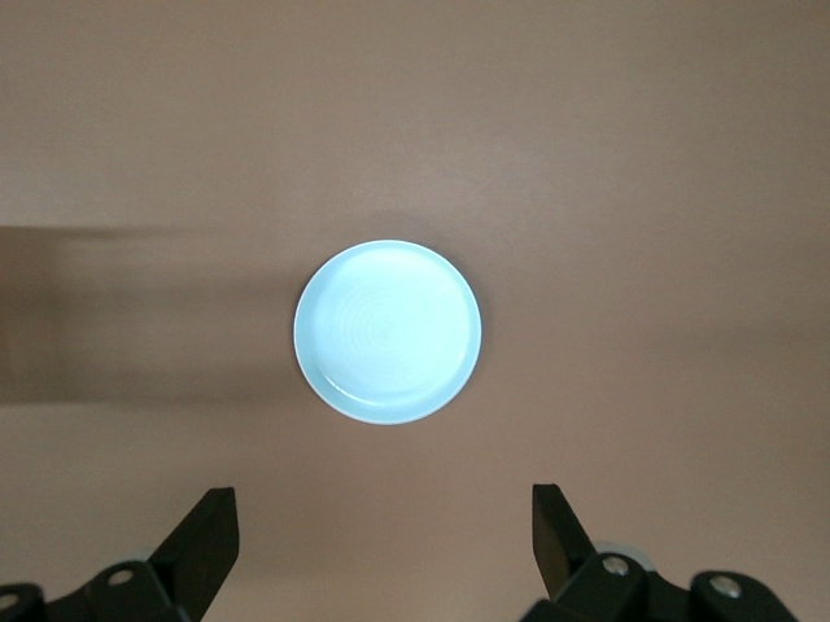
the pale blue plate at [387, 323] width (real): 7.3 inches.
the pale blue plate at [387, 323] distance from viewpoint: 20.0 inches.
